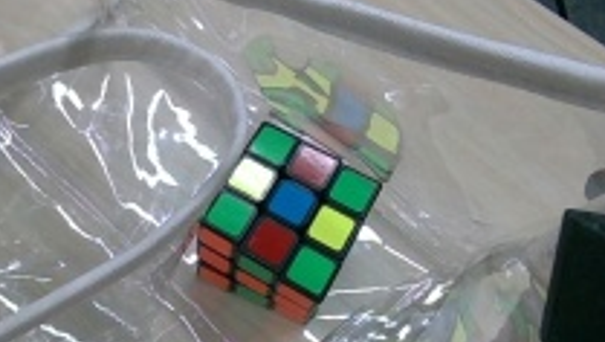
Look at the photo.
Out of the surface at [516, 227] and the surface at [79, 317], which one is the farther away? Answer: The surface at [516, 227]
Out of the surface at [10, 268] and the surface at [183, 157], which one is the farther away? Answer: The surface at [183, 157]
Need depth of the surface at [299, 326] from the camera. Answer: 11.5 inches
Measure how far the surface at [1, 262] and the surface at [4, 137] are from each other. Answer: 2.6 inches
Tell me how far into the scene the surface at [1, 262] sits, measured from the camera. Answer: 10.6 inches
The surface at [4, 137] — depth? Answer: 11.7 inches
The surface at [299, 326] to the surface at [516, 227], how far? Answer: 5.0 inches
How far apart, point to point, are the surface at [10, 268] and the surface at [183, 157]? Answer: 4.0 inches
